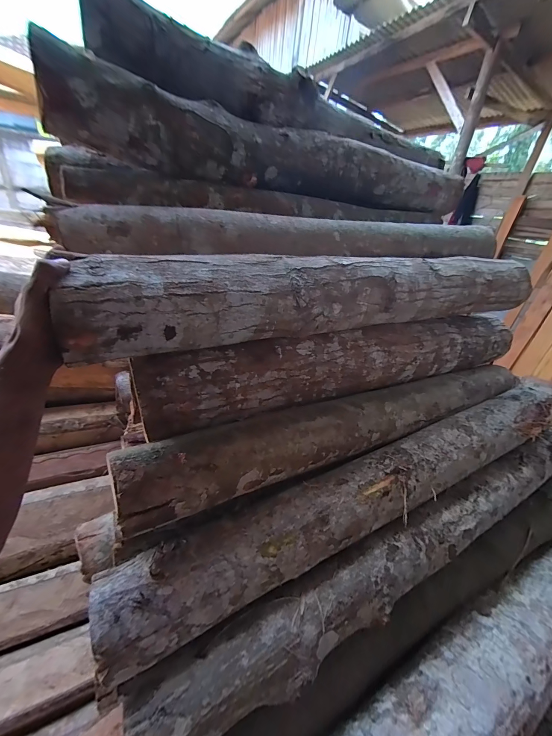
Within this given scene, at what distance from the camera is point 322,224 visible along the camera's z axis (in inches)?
25.70

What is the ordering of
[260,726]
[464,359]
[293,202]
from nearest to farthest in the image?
[260,726] < [293,202] < [464,359]

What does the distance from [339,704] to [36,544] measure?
0.769 meters

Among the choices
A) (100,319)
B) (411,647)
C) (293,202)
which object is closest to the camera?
(100,319)

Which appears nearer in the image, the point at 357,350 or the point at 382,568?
the point at 382,568

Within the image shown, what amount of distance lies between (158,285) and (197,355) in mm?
151

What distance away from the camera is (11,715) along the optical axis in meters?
0.520

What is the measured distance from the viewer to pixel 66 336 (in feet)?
1.082

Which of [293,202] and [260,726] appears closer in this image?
[260,726]

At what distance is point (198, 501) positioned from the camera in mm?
424

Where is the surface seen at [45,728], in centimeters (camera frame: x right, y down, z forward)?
(-42.1, 65.8, 52.7)

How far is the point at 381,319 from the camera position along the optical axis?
62.3 centimetres

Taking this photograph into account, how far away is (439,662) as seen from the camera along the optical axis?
0.466m

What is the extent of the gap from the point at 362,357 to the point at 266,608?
19.28 inches

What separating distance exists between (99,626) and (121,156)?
0.746 metres

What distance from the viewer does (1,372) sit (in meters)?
0.301

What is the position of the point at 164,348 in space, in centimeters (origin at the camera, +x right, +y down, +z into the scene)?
(-16.3, -2.8, 42.2)

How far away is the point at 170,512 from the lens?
1.323ft

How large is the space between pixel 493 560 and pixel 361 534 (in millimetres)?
380

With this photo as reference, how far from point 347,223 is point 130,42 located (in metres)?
0.534

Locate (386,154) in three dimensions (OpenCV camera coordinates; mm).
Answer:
(315, -605, 820)

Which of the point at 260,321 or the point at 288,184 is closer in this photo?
the point at 260,321

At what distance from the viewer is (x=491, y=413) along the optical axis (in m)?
0.701
